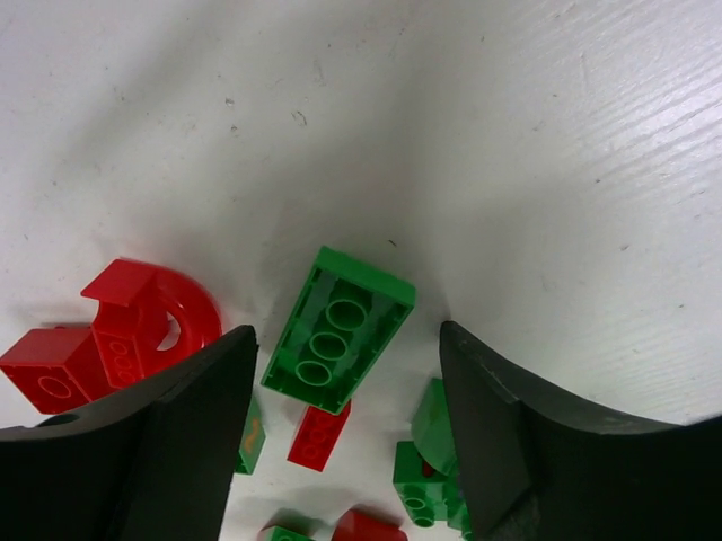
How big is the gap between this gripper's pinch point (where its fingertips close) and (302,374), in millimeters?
25

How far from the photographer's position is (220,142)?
122mm

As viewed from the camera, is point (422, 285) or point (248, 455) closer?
point (422, 285)

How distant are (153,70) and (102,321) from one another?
0.084 metres

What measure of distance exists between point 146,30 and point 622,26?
4.26 inches

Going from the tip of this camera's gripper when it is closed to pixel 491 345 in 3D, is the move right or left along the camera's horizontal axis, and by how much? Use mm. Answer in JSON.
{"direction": "right", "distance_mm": 49}

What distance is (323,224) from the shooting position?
133 mm

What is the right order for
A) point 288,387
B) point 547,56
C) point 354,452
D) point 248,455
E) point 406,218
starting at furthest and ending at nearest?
point 354,452 → point 248,455 → point 288,387 → point 406,218 → point 547,56

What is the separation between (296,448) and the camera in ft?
0.593

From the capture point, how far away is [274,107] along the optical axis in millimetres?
114

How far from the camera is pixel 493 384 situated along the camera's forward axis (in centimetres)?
8.9

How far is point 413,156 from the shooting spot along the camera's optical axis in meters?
0.116

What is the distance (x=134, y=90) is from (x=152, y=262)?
0.059m

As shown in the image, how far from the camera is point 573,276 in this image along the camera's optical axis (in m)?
0.130

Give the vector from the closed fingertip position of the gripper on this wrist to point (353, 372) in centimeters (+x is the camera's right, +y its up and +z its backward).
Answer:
(0.2, -1.6, -0.8)

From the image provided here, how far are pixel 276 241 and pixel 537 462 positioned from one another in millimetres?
98

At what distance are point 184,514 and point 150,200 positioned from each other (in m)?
0.091

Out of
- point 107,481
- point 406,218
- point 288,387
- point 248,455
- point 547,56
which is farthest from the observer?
point 248,455

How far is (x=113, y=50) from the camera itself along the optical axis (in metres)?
0.111

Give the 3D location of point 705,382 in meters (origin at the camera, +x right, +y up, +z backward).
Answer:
(0.115, -0.037, -0.148)

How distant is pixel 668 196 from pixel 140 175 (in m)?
0.146

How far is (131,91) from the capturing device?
0.117m

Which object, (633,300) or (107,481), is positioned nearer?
(107,481)

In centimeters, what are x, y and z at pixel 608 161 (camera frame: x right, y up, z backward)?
(6.0, 2.8, -10.9)

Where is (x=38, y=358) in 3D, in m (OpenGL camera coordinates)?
(-0.121, -0.032, -0.164)

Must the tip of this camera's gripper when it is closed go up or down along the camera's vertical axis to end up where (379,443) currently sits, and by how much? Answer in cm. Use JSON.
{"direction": "down", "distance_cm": 5.6}

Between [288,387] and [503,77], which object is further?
[288,387]
